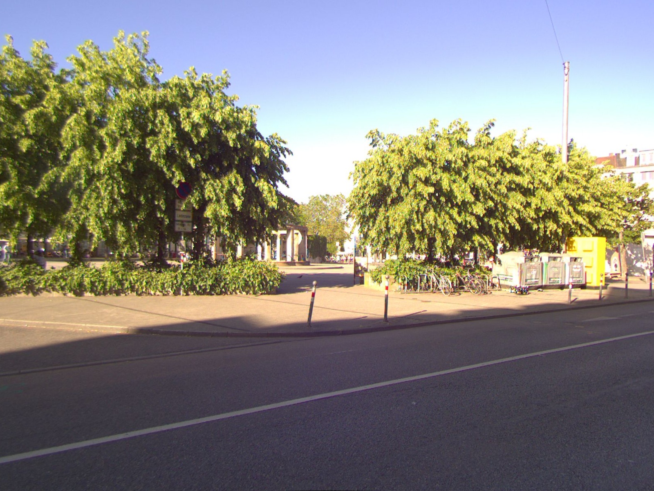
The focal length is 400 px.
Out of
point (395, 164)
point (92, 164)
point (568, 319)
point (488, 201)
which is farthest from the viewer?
point (488, 201)

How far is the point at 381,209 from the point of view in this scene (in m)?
16.5

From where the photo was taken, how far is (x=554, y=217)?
62.6ft

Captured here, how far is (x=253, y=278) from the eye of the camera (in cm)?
1386

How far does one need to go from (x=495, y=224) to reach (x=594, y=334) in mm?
10531

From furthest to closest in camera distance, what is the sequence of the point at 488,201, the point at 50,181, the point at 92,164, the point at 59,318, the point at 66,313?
the point at 488,201 > the point at 50,181 > the point at 92,164 > the point at 66,313 > the point at 59,318

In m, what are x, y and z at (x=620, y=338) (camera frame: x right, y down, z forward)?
(5.41, 1.65, 7.36)

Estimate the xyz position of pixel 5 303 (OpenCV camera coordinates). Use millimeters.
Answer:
(-8171, 1429, 10323)

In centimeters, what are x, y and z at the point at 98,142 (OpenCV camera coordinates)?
(-693, -300, 1229)

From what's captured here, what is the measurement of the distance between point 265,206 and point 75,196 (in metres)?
5.97

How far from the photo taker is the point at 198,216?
14.3 meters

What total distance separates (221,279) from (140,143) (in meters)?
4.92

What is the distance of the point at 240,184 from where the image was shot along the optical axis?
13093 millimetres

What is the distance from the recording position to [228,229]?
14.1 m

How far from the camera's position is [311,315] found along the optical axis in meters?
8.87

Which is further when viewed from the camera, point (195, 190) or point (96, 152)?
point (195, 190)

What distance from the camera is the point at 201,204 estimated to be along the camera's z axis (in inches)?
581

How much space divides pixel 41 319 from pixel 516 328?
33.0 feet

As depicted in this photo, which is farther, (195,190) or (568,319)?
(195,190)

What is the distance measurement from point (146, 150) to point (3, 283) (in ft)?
18.7

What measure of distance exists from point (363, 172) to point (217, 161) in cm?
674

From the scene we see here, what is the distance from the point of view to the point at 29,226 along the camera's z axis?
12.8 meters

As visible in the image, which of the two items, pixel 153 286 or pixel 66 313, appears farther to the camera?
pixel 153 286
